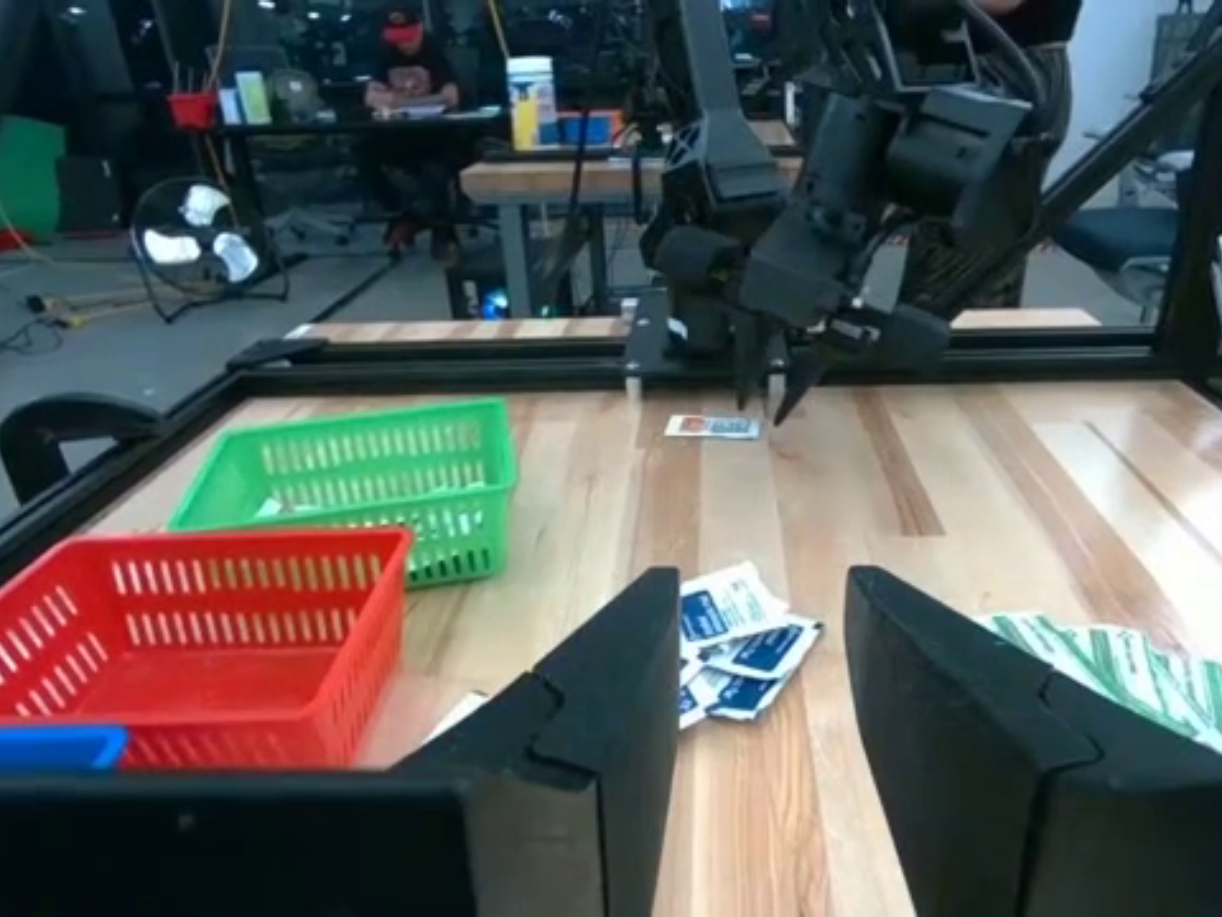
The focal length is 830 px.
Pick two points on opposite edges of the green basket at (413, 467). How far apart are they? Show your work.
Real size ≈ 15.3 cm
Edge pixels: (169, 526), (512, 485)
Size in pixels = √((512 − 169)² + (526 − 485)²) = 345 px
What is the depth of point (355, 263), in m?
4.116
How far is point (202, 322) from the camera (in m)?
3.627
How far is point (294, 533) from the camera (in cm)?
35.3
